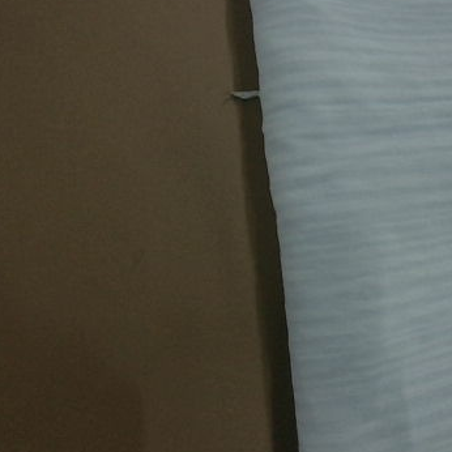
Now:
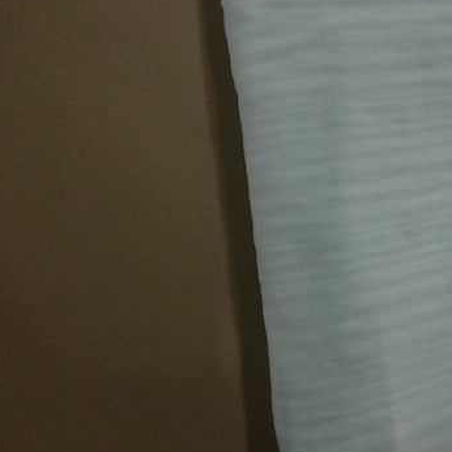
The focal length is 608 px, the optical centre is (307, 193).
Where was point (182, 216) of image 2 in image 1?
[228, 324]
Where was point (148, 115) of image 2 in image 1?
[200, 234]
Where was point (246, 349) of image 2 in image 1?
[282, 444]
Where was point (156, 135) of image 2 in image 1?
[206, 251]
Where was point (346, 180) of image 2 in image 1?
[373, 293]
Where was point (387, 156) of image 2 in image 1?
[409, 269]
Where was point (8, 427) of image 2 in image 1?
out of view
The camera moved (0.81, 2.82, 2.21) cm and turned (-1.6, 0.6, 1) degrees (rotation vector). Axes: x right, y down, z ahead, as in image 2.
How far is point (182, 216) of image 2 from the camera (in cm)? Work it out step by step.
Match in image 1: (228, 324)
Lens distortion: small
With the camera's turn undone = (228, 324) rotated by (1.6, -0.6, -1) degrees = (224, 308)
Shift in y = 308 - 216 = 92 px
Pixels from centre = 308 - 193 = 115 px
Depth = (focal length × move down - pixels from centre × move ahead) / shift = (608 × 2.82 - 115 × 2.21) / 92 = (1714.56 - 254.15) / 92 = 1460.41 / 92 = 15.9 cm
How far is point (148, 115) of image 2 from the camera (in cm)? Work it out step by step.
Match in image 1: (200, 234)
Lens distortion: small
With the camera's turn undone = (200, 234) rotated by (1.6, -0.6, -1) degrees = (194, 219)
Shift in y = 219 - 115 = 104 px
Pixels from centre = 219 - 193 = 26 px
Depth = (focal length × move down - pixels from centre × move ahead) / shift = (608 × 2.82 - 26 × 2.21) / 104 = (1714.56 - 57.46) / 104 = 1657.1 / 104 = 15.9 cm
